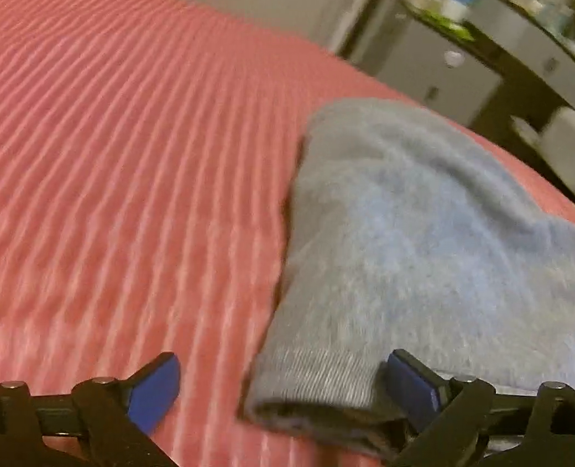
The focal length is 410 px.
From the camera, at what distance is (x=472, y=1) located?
1.31m

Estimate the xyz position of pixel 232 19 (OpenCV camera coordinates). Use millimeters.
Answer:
(-67, -269, 463)

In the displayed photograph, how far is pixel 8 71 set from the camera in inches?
9.79

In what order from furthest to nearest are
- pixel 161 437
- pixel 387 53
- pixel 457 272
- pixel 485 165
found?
pixel 387 53 > pixel 485 165 > pixel 457 272 > pixel 161 437

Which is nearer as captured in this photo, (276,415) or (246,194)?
(276,415)

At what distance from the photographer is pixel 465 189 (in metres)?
0.23

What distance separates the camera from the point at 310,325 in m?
0.15

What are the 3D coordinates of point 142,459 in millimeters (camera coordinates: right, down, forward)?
(-27, 41, 64)

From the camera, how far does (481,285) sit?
0.19 metres

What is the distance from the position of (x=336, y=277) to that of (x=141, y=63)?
265mm

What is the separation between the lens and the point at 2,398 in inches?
2.93

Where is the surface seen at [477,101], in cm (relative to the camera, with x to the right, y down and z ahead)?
(66.3, -46.9, 129.0)

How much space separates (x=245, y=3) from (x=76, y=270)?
1726 millimetres

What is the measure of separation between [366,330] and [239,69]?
30.7cm

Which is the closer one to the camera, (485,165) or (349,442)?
(349,442)

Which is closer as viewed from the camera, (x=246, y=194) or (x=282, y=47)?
(x=246, y=194)

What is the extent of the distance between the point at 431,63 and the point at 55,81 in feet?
4.12

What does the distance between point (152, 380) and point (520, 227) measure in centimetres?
22.0

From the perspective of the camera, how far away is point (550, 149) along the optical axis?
1.21 m

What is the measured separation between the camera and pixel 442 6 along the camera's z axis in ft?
4.45

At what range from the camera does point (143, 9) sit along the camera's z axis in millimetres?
395

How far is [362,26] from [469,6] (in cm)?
45.3

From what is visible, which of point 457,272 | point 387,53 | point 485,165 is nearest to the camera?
point 457,272
